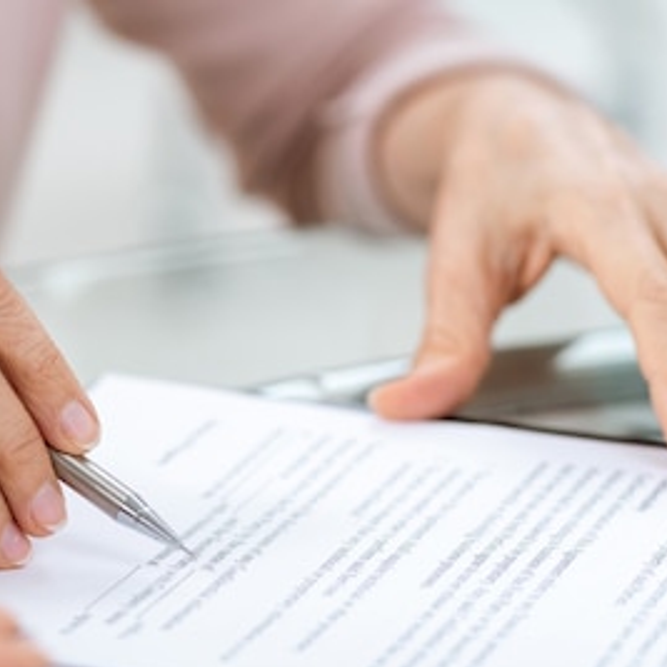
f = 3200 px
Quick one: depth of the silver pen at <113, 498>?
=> around 84.2 cm
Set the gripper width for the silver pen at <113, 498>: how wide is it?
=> around 0.9 cm
